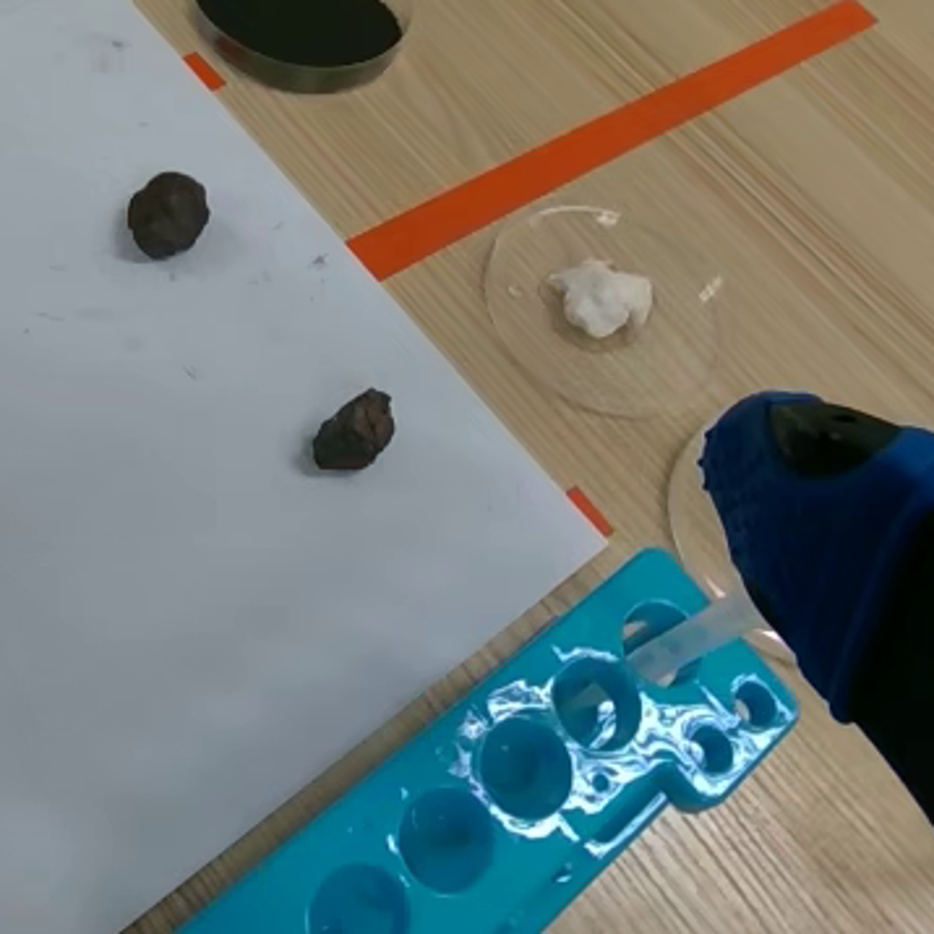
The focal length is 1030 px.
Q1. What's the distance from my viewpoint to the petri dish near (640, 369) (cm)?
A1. 36 centimetres.

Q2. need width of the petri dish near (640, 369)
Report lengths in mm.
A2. 89 millimetres.

